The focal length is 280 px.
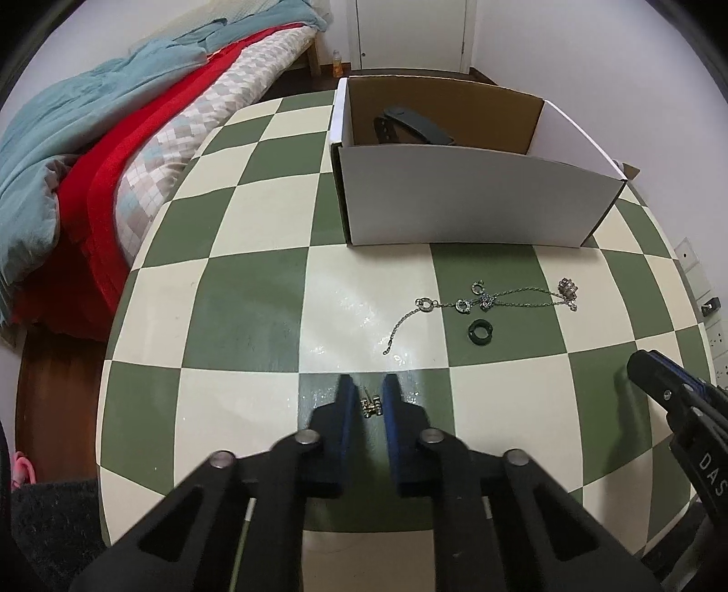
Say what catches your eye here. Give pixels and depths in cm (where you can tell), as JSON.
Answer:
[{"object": "small silver earring", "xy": [371, 405], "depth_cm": 12.8}, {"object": "checkered table", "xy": [246, 310], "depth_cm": 15.4}, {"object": "white cardboard box", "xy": [469, 200], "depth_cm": 13.6}, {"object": "dark strap", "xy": [408, 125], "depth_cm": 15.0}, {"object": "silver chain", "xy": [486, 303]}]

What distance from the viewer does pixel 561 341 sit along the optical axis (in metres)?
0.14

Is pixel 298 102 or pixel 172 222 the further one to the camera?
pixel 298 102

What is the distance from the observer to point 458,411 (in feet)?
0.41

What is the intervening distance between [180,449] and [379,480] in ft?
0.36

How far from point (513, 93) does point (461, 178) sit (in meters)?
0.15

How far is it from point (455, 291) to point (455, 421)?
0.07 meters

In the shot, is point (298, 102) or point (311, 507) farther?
point (298, 102)

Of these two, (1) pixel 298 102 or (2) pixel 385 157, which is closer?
(2) pixel 385 157

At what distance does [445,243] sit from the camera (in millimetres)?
170

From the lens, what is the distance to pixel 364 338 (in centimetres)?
14.4

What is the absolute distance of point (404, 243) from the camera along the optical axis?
0.17 m

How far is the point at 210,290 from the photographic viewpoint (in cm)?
16.2

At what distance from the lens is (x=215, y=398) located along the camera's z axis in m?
0.13

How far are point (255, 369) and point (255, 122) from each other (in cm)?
31.4

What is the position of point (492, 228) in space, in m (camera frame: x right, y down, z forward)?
(0.079, -0.050, 0.156)

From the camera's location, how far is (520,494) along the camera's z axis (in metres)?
0.05

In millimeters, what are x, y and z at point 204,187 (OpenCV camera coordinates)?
(-154, -116, 217)
